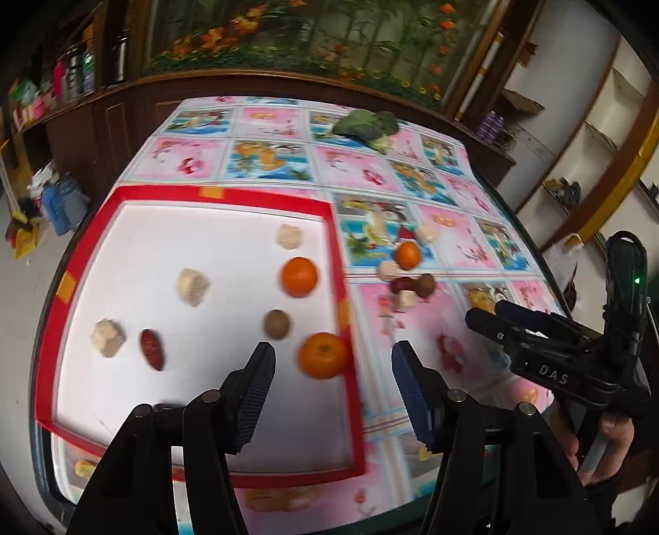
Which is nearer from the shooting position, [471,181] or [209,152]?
[209,152]

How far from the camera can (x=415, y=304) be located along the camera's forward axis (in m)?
0.260

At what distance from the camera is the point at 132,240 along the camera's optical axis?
0.198m

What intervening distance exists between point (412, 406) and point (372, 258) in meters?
0.214

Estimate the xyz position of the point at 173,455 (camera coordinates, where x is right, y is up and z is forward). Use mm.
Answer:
(-111, -121, 117)

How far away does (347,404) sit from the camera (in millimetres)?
173

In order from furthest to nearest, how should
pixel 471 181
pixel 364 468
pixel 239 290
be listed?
pixel 471 181
pixel 239 290
pixel 364 468

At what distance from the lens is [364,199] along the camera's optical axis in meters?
0.342

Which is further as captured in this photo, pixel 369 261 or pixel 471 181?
pixel 471 181

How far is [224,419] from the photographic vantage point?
6.6cm

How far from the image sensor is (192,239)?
0.726 feet

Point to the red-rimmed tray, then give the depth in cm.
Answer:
(185,193), 23.0 cm

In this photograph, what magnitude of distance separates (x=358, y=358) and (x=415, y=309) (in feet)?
0.290

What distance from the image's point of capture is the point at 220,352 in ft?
0.566

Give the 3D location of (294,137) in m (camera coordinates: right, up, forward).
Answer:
(-0.073, 0.268, 0.414)

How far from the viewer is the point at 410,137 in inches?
21.19

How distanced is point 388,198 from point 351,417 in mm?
310

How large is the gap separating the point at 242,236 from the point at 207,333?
107mm
